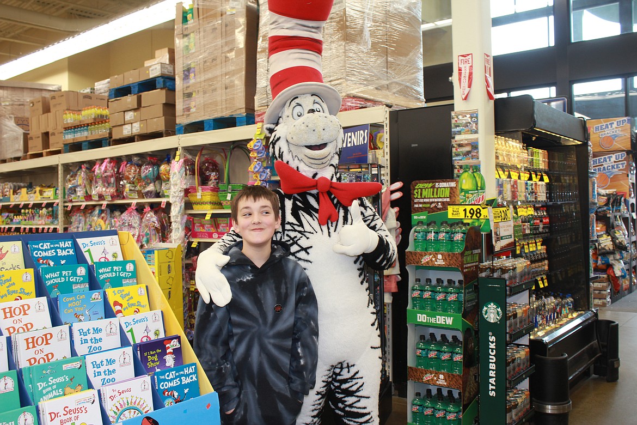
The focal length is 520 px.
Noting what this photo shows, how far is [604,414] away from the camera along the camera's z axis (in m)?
3.80

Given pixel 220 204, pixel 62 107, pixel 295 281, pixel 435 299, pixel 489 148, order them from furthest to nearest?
pixel 62 107
pixel 220 204
pixel 489 148
pixel 435 299
pixel 295 281

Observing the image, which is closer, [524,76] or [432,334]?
[432,334]

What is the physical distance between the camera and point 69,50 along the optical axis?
8.16 meters

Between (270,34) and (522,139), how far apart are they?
2.77 metres

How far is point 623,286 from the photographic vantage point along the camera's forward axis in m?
8.98

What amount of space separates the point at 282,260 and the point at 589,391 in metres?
3.47

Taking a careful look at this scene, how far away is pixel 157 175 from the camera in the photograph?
5.38 metres

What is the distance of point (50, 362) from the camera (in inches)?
60.9

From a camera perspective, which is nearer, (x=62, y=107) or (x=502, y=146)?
(x=502, y=146)

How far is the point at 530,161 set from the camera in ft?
15.1

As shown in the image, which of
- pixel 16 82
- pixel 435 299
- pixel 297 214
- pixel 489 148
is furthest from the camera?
pixel 16 82

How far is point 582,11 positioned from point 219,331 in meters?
11.6

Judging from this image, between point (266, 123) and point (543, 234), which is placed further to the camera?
point (543, 234)

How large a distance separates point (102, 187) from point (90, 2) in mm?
6617

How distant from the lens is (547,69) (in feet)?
35.1

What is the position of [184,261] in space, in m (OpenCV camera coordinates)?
(-1.23, 0.45, 4.82)

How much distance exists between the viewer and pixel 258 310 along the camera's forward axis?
203 cm

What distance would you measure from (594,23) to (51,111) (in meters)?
10.1

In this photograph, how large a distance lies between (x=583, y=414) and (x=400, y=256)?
5.72ft

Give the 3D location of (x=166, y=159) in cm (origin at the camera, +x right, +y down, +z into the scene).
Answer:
(-155, -54, 538)

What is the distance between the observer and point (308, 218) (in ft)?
8.14

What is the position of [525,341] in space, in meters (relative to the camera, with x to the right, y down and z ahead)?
(1.34, 0.84, 3.39)
